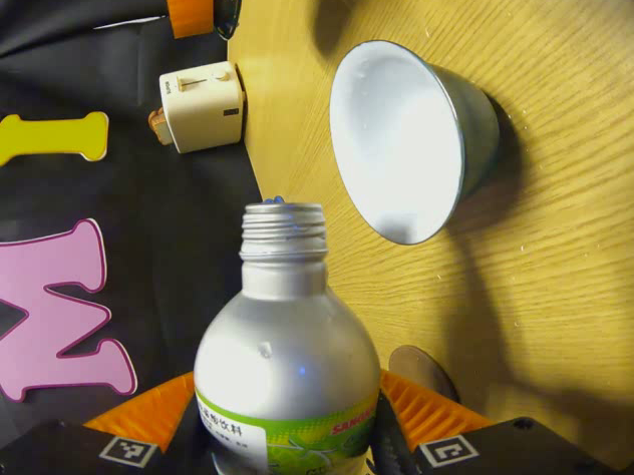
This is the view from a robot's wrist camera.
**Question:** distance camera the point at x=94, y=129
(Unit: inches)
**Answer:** 20.0 inches.

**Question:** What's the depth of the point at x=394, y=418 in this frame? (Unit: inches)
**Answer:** That's 3.5 inches.

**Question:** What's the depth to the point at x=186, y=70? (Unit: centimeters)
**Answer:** Its depth is about 52.3 centimeters.

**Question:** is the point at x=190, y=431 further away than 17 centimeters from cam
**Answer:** No.

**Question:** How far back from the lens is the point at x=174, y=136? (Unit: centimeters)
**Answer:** About 57.2 centimeters.

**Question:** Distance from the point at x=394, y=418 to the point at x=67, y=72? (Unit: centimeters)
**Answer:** It comes to 82.1 centimeters.

